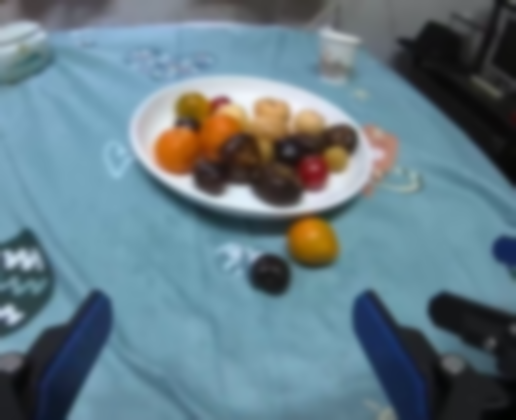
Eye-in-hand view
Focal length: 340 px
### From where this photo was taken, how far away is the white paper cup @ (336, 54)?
Approximately 19.8 in

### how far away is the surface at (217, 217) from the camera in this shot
Approximately 11.5 in

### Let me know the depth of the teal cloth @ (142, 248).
Approximately 10.2 in

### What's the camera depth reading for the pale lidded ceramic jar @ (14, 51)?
Approximately 15.7 in

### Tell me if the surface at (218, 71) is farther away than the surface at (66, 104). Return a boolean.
True

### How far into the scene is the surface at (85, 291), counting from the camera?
Approximately 8.6 in

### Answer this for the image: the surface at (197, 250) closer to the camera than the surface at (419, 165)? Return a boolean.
True

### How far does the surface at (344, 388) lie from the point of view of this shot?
Approximately 7.9 in

